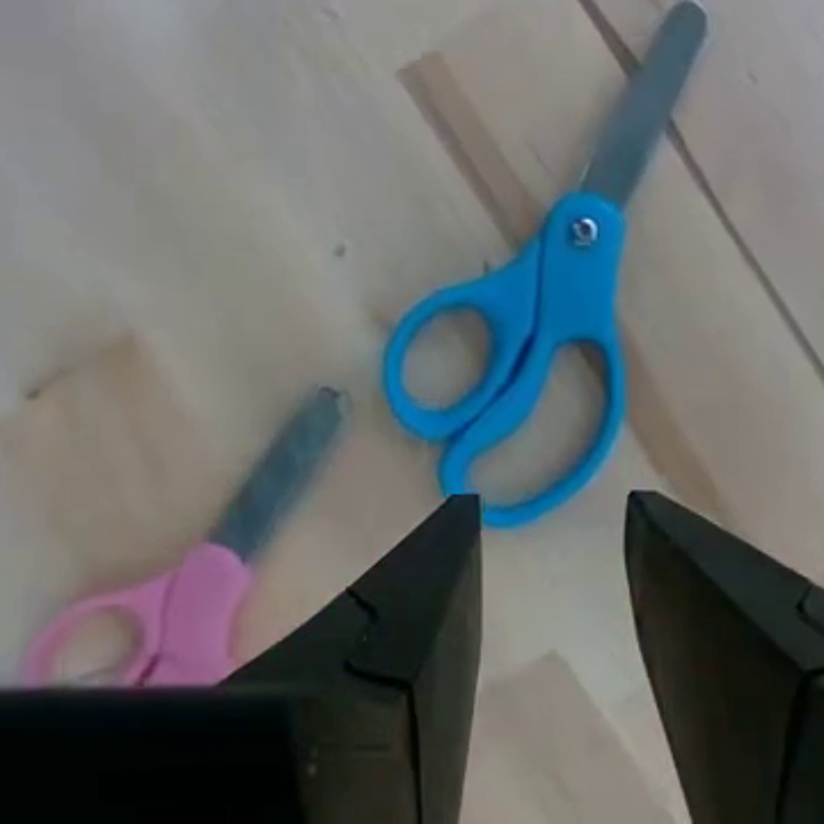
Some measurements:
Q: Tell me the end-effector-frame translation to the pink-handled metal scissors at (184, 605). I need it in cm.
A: 8.6 cm left; 5.2 cm down; 5.6 cm forward.
